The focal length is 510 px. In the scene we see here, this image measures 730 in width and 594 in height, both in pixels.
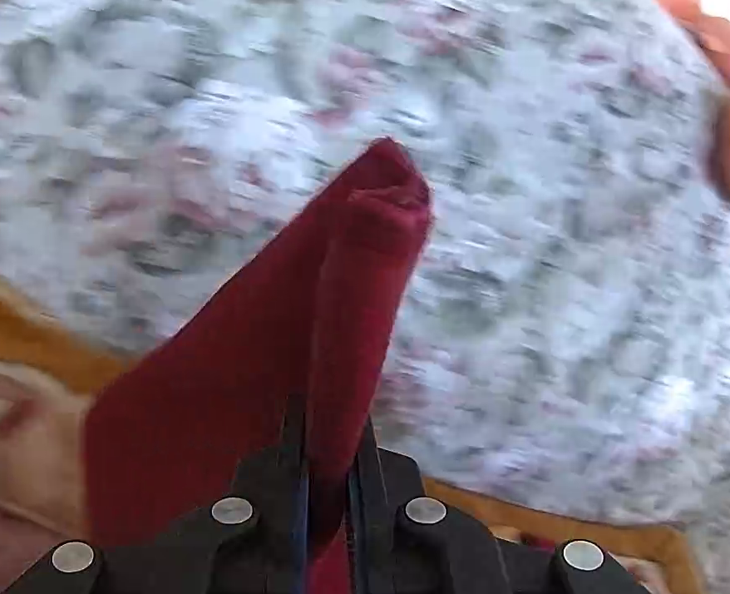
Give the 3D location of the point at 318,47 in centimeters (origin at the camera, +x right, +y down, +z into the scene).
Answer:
(-3.2, -19.0, 36.0)

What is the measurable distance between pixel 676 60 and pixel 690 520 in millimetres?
620

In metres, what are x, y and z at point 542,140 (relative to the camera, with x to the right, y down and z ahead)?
(0.160, -0.138, 0.426)

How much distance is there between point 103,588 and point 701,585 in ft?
2.515

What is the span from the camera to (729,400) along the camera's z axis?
605 millimetres

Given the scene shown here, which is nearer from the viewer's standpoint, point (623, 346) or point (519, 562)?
point (519, 562)

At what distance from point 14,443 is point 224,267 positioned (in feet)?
0.651

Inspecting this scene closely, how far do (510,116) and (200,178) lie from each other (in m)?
0.262

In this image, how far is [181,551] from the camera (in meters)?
0.068

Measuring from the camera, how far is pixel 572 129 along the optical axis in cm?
42.6

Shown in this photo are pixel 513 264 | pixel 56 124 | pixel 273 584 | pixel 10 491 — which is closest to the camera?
pixel 273 584

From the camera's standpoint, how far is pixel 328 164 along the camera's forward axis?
0.389m

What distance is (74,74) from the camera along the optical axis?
30.6 centimetres

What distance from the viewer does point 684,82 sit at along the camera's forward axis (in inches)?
16.59

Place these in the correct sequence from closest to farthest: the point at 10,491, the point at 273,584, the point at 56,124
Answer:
the point at 273,584
the point at 10,491
the point at 56,124

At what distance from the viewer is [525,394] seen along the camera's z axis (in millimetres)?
484

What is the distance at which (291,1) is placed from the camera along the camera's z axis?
33.7 centimetres

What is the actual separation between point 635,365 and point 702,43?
38.1 cm

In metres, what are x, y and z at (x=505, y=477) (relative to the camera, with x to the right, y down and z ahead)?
(0.152, 0.190, 0.511)

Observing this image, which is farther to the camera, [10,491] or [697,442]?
[697,442]

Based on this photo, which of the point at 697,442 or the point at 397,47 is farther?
the point at 697,442

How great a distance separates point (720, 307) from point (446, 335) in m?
0.407

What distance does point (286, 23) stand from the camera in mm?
346
